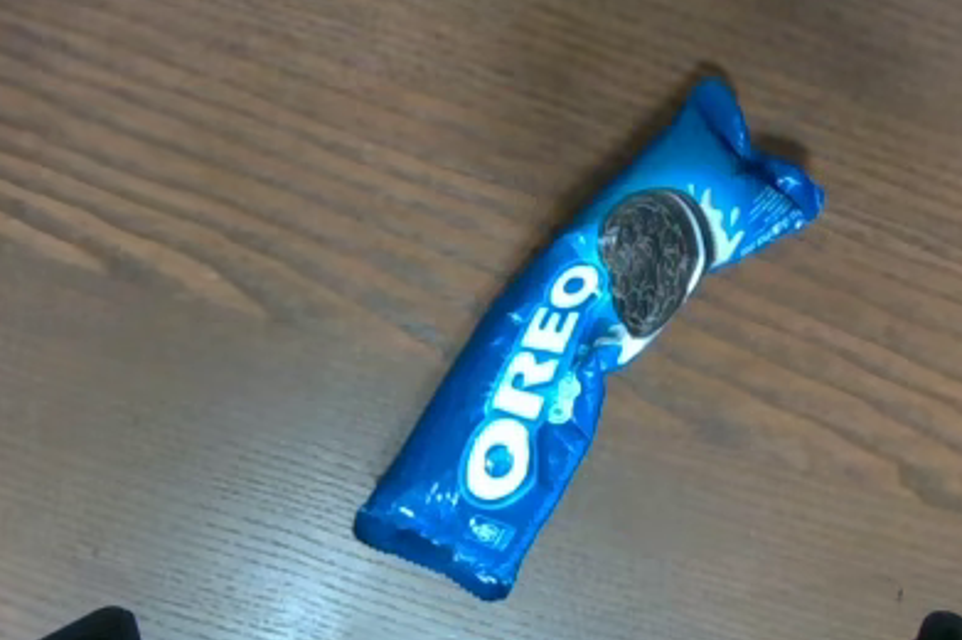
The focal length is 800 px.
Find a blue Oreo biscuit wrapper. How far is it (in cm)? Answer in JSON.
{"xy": [707, 198], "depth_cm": 26.1}
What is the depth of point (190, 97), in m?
0.287
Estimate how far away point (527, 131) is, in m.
0.290
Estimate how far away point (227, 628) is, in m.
0.299
